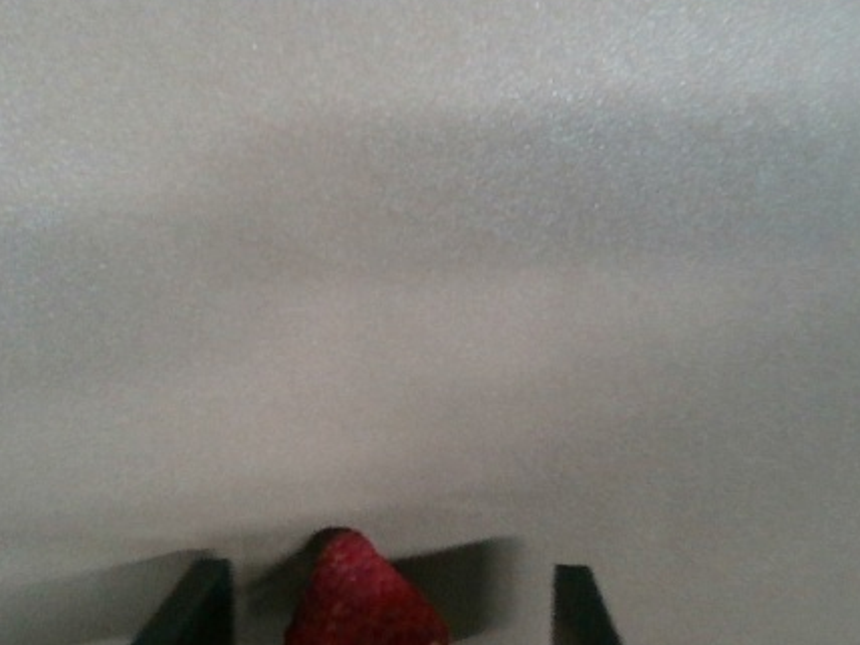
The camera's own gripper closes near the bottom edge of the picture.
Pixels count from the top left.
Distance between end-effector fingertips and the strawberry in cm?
3.0
